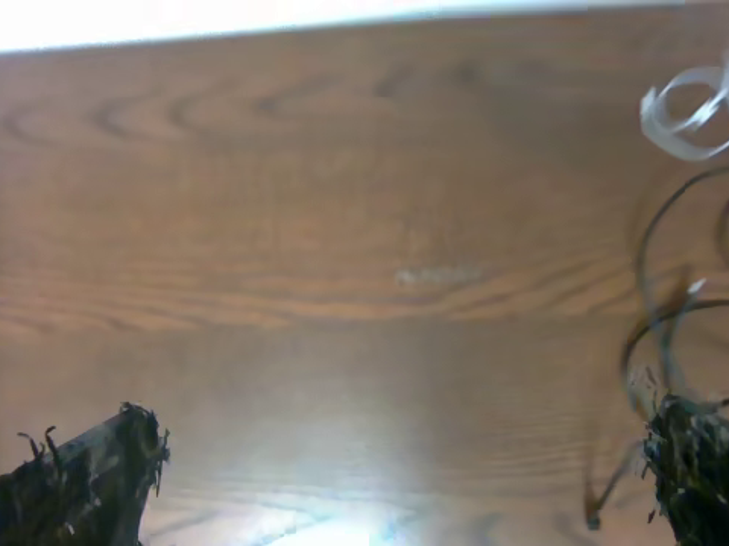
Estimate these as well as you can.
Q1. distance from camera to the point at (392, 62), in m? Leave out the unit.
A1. 0.558

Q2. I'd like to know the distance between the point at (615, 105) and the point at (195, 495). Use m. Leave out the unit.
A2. 0.592

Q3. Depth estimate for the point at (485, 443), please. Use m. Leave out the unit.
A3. 0.464

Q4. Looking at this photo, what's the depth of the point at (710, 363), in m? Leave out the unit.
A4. 0.452

